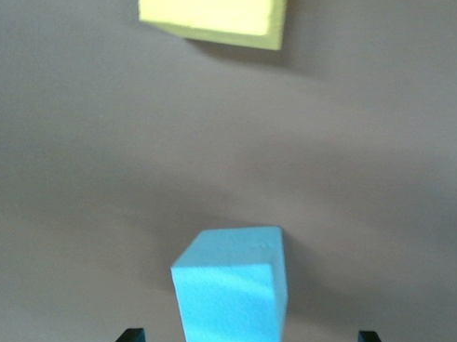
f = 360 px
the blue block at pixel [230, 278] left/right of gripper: left
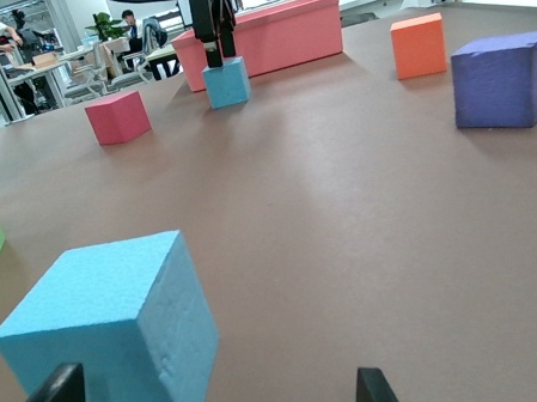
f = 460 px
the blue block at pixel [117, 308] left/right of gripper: left
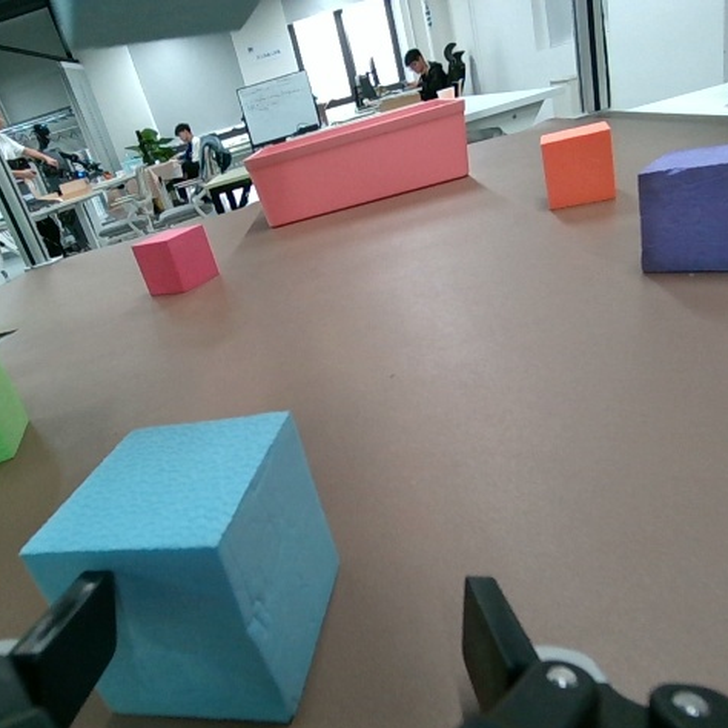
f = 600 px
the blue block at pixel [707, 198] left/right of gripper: right
